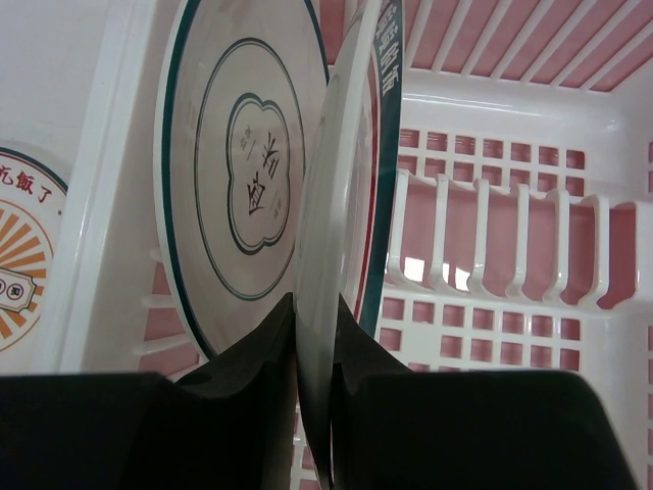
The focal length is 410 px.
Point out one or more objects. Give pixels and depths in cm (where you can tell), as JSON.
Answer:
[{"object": "green-red rimmed plate", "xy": [352, 194]}, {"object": "ringed plate", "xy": [240, 174], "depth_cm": 17.0}, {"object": "slot dividers", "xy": [481, 240], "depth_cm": 26.7}]

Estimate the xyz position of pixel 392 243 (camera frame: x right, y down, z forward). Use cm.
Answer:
(4.1, -0.3, 26.1)

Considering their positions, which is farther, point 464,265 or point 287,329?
point 464,265

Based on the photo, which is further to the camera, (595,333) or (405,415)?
(595,333)

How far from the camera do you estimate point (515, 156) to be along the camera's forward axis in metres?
0.280

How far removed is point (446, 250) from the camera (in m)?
0.268

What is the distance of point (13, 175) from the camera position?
0.901 feet

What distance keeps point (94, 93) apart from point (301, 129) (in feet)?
0.380

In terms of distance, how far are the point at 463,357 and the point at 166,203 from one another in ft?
0.714

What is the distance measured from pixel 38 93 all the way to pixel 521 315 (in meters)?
0.373

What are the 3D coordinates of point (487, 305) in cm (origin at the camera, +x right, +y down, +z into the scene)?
(10.4, 3.8, 26.3)

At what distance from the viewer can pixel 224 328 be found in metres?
0.149

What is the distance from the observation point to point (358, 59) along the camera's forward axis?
10.6cm

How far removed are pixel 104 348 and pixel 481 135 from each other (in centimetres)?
25.9

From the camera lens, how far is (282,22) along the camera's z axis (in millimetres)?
182

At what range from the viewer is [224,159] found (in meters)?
0.156

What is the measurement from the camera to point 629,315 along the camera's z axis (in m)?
0.251

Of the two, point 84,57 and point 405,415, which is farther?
point 84,57
